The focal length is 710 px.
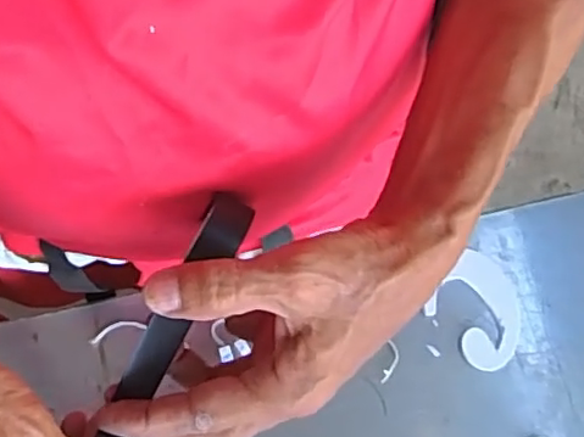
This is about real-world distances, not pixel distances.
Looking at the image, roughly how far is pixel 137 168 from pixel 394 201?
11.8cm

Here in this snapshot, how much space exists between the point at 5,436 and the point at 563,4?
303 mm

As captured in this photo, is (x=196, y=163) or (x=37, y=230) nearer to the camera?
(x=196, y=163)

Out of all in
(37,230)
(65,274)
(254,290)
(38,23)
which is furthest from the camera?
(65,274)

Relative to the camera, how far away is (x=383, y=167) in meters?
0.44

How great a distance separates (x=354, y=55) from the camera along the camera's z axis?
32.4cm

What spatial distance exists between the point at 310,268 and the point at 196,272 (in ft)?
0.15

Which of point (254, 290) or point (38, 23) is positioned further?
point (254, 290)

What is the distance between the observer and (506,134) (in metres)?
0.33

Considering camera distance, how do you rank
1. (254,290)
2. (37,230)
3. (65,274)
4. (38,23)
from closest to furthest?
1. (38,23)
2. (254,290)
3. (37,230)
4. (65,274)

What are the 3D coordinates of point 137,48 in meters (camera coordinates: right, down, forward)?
(-0.058, -0.063, 0.260)

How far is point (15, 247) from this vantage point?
440 mm

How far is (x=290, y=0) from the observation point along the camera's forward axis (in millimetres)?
288

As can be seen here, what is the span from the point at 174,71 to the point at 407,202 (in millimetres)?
118

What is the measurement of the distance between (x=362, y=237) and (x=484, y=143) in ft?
0.24

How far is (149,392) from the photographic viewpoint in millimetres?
321

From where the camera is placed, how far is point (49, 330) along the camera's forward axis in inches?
19.53

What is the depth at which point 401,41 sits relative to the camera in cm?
35.2

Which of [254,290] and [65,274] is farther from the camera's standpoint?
[65,274]

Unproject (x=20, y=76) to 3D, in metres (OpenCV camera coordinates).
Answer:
(-0.106, -0.055, 0.265)

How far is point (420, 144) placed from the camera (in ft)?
1.13

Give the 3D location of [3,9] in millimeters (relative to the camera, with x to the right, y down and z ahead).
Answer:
(-103, -74, 244)
